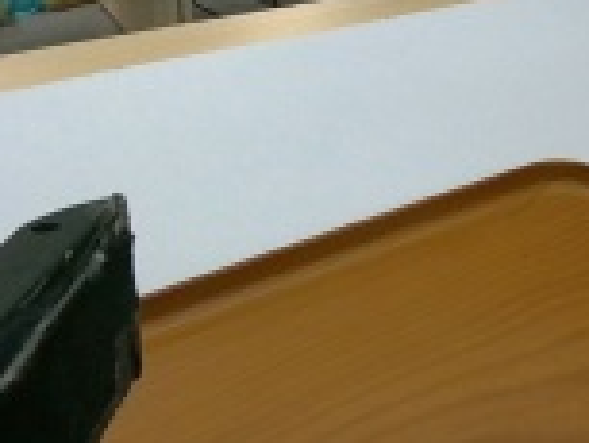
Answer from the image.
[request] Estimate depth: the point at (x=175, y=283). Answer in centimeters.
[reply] Somewhere near 41.2 centimeters.
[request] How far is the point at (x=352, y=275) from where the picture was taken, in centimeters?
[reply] The depth is 39.6 centimeters.
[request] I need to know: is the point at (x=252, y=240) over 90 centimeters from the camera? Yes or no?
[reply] no
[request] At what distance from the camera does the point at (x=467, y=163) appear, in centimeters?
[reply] It's roughly 44.3 centimeters from the lens.
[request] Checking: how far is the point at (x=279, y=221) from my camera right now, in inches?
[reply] The depth is 18.1 inches.
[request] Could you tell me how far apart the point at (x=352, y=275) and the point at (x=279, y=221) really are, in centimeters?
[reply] Around 7.8 centimeters, point to point.
